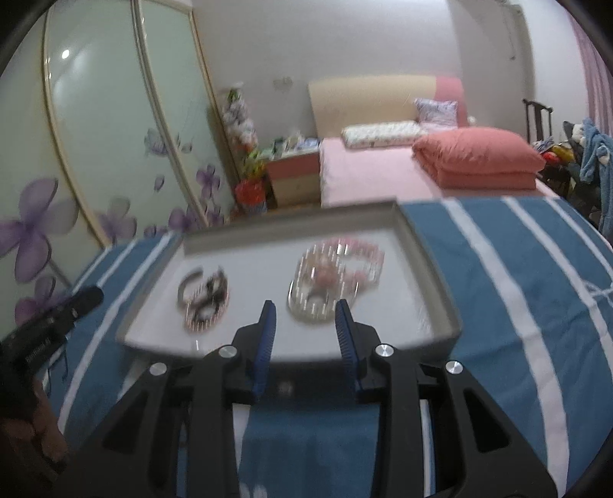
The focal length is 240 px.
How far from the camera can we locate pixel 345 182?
1115 mm

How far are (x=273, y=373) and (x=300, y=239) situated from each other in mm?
176

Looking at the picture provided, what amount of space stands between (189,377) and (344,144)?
5.998 ft

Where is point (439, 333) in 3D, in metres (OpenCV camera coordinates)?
(0.100, 0.063, 0.149)

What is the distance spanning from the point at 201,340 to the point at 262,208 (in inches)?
69.70

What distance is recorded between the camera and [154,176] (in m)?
1.09

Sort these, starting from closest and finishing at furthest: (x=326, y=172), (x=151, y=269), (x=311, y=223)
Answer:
1. (x=311, y=223)
2. (x=151, y=269)
3. (x=326, y=172)

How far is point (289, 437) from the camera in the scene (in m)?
0.12

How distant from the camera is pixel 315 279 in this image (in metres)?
0.22

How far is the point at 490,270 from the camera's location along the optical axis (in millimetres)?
184

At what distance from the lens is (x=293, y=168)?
5.779 feet

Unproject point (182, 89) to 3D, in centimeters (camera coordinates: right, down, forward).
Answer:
(-89.7, -116.6, 124.8)

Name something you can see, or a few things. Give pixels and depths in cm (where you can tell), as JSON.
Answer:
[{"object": "grey tray", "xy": [429, 276], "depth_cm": 18.1}, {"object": "beaded bracelet", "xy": [207, 307]}]

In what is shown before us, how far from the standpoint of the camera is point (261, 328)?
0.09 meters

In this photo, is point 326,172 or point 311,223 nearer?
point 311,223

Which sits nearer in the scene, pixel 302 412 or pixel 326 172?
pixel 302 412

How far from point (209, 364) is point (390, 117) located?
2083 millimetres

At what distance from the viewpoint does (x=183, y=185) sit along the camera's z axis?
1349 mm
